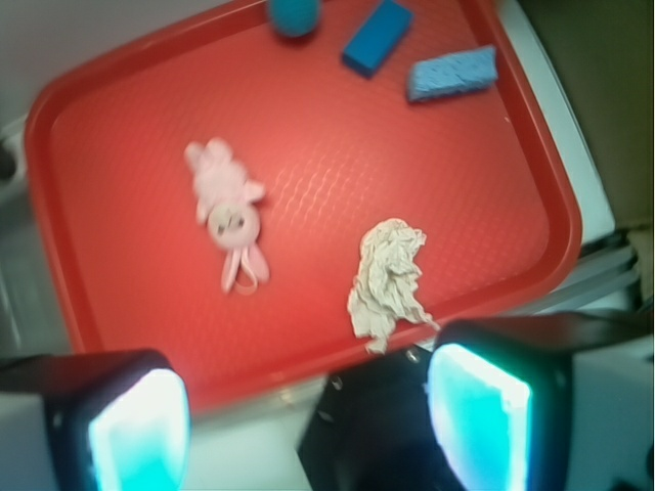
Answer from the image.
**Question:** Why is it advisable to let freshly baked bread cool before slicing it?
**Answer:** Cooling allows the crumb to set, so that the bread slices cleanly without becoming gummy.

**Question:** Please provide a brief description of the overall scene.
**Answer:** A red tray with raised edges holds several small items, including a pink plush toy, a crumpled cream-coloured piece of material and a few blue objects. Parts of a gripper with brightly glowing cyan surfaces are visible along the bottom of the view.

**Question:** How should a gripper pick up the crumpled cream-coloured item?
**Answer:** Pinch a raised fold gently.

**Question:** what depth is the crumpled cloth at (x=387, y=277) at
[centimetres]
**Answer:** 24 cm

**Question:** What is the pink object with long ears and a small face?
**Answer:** A plush bunny toy.

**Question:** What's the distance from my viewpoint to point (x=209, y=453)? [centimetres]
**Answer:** 28 cm

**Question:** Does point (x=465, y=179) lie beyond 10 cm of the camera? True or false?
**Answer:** True

